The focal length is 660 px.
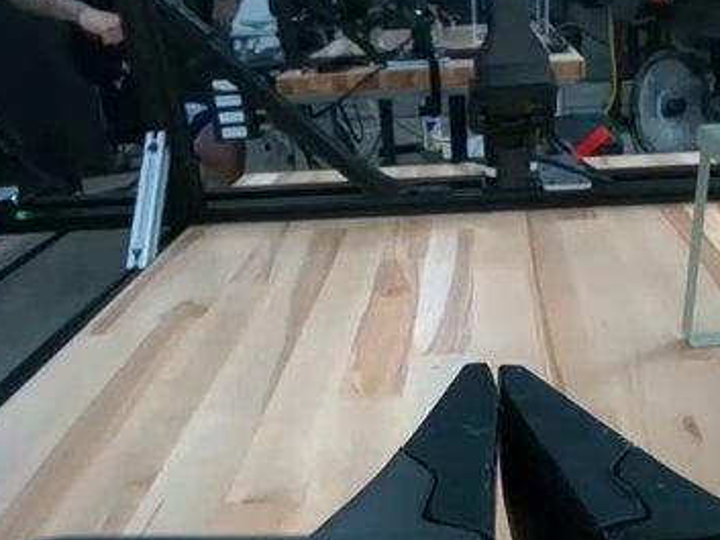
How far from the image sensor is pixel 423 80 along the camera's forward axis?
5.626 ft

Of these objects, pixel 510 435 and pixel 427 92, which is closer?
pixel 510 435

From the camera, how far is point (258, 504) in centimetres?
35.8

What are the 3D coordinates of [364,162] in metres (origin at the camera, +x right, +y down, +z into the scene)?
(0.007, -0.119, 0.743)

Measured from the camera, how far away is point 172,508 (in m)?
0.365

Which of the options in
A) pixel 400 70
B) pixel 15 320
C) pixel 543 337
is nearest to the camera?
pixel 543 337

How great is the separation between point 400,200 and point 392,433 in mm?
375

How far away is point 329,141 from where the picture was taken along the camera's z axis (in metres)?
0.738

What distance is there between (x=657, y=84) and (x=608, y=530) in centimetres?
362.1

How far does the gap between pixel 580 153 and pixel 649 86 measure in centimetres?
289.7

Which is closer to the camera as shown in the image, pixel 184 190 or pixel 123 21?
pixel 123 21

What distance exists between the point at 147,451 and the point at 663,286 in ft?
1.294

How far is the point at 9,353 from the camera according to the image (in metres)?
2.423

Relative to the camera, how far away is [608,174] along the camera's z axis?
0.707 metres

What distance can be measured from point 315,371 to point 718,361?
27.3cm

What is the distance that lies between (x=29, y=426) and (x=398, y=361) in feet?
0.792

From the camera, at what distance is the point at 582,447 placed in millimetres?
73

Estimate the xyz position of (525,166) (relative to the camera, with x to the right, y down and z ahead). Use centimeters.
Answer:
(17.9, -11.2, 70.4)

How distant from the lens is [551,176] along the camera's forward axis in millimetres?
716

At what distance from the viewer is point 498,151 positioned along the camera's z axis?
2.309ft

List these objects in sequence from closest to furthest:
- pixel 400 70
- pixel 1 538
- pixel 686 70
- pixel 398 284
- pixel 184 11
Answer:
pixel 1 538 < pixel 398 284 < pixel 184 11 < pixel 400 70 < pixel 686 70

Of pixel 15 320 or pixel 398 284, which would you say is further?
pixel 15 320

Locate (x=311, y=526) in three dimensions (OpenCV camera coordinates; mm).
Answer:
(-24, 130, 337)
